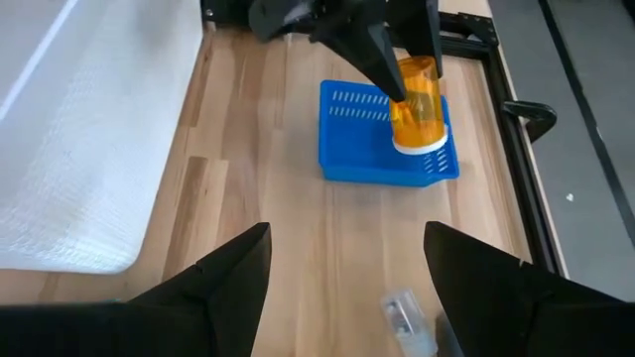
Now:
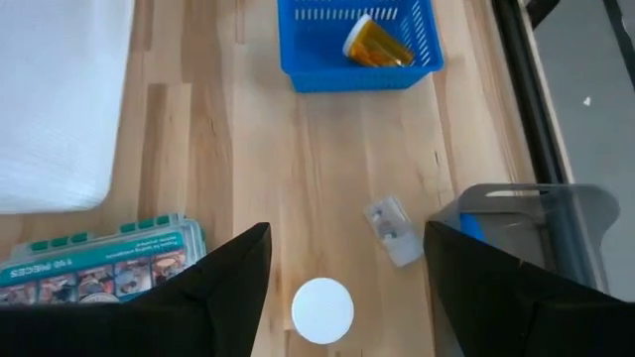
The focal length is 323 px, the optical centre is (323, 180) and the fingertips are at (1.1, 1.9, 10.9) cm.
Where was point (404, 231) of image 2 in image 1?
[418, 327]
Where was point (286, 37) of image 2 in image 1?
[324, 131]
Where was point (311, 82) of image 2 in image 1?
[340, 173]
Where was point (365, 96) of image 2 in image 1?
[385, 189]
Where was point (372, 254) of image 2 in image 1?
[385, 347]
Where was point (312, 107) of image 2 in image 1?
[337, 193]
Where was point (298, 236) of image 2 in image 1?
[314, 321]
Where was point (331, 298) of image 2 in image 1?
out of view
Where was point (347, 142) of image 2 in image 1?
[367, 231]
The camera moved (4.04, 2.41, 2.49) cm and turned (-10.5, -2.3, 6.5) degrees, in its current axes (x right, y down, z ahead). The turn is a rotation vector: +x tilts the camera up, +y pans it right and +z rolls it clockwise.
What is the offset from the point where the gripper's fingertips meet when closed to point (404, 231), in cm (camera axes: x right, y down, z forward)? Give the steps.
Match in image 1: (418, 327)
Lens distortion: small
Corrected for the turn = (418, 327) rotated by (10.5, 2.3, -6.5) degrees = (438, 250)
Shift in x = 438 - 404 = 34 px
Pixels from centre = 438 - 323 = 115 px
Depth = (focal length * move right - pixels from centre * move ahead) / shift = (323 * 4.04 - 115 * 2.49) / 34 = (1304.92 - 286.35) / 34 = 1018.57 / 34 = 30.0 cm
Right of the camera = (x - centre x) * depth / focal length = (404 - 323) * 30.0 / 323 = 7.5 cm
Down from the camera = (y - centre y) * depth / focal length = (231 - 180) * 30.0 / 323 = 4.7 cm
From the fingertips = (right, down, depth) - fingertips = (7.5, 4.7, 30.0) - (1.1, 1.9, 10.9) = (6.4, 2.8, 19.1) cm
Between the fingers? no
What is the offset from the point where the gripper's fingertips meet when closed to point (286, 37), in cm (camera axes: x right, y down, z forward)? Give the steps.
Match in image 1: (324, 131)
Lens distortion: small
Corrected for the turn = (324, 131) rotated by (10.5, 2.3, -6.5) degrees = (328, 68)
Shift in x = 328 - 286 = 42 px
Pixels from centre = 328 - 323 = 5 px
Depth = (focal length * move right - pixels from centre * move ahead) / shift = (323 * 4.04 - 5 * 2.49) / 42 = (1304.92 - 12.45) / 42 = 1292.47 / 42 = 30.8 cm
Right of the camera = (x - centre x) * depth / focal length = (286 - 323) * 30.8 / 323 = -3.5 cm
Down from the camera = (y - centre y) * depth / focal length = (37 - 180) * 30.8 / 323 = -13.6 cm
From the fingertips = (right, down, depth) - fingertips = (-3.5, -13.6, 30.8) - (1.1, 1.9, 10.9) = (-4.6, -15.5, 19.9) cm
Between the fingers? no
